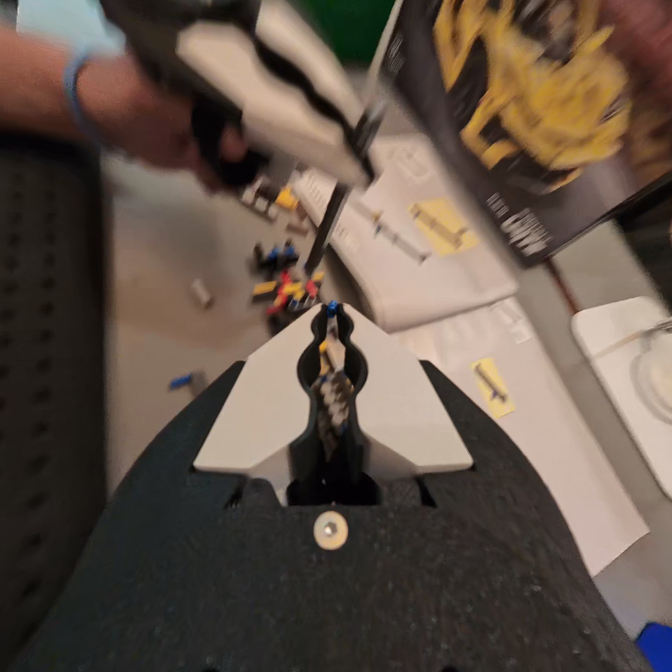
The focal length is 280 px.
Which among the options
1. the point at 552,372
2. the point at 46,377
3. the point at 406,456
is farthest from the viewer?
the point at 552,372

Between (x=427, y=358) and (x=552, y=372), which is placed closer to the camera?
(x=427, y=358)

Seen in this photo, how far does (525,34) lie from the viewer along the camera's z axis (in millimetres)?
280

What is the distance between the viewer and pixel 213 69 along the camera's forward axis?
0.125 meters

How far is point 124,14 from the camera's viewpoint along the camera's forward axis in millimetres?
121

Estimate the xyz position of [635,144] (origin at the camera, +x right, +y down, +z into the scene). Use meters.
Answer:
(0.261, -0.166, 0.245)

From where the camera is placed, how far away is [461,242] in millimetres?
349

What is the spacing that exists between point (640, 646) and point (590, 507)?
3.88 inches

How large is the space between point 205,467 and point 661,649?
1.284 ft

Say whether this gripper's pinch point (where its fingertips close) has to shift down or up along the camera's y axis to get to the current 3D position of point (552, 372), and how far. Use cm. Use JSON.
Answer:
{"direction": "down", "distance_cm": 5.6}

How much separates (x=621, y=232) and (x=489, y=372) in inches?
82.88

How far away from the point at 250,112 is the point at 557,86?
32.6 cm

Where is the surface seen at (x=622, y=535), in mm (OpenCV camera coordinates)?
(268, 187, 264)

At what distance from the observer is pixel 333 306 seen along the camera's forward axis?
14.0 cm

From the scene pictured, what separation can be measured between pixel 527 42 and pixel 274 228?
0.313 metres

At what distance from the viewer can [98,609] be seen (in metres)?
0.041

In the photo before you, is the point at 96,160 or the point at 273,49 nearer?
the point at 273,49

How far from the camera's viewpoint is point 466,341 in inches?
11.90

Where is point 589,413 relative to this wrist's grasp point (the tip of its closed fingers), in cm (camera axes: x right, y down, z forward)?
(28.0, 10.0, 15.8)

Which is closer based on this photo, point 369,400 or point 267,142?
point 369,400

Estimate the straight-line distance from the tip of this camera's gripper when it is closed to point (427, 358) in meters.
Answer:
0.166

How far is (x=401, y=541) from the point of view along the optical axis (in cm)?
4.8

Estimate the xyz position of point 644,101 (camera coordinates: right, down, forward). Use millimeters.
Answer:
(254, -193, 232)

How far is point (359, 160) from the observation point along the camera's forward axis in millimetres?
138

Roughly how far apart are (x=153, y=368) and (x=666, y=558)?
0.500 m

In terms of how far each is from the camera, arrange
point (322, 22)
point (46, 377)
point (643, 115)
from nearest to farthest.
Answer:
point (46, 377) → point (643, 115) → point (322, 22)

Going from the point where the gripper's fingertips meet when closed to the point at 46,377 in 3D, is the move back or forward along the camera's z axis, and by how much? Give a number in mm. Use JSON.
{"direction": "forward", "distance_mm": 40}
